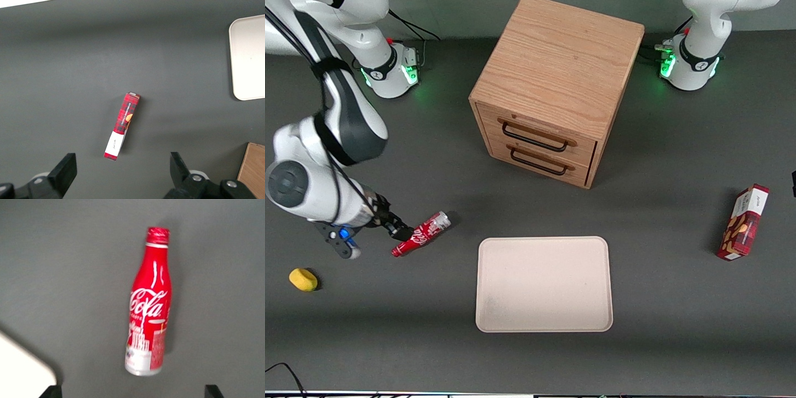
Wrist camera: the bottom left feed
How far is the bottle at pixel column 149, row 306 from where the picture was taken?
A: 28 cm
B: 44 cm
A: 28 cm
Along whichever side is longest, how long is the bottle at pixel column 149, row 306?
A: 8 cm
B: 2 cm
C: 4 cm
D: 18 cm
D: 18 cm
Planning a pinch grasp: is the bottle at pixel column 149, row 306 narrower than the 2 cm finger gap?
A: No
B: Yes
A: No
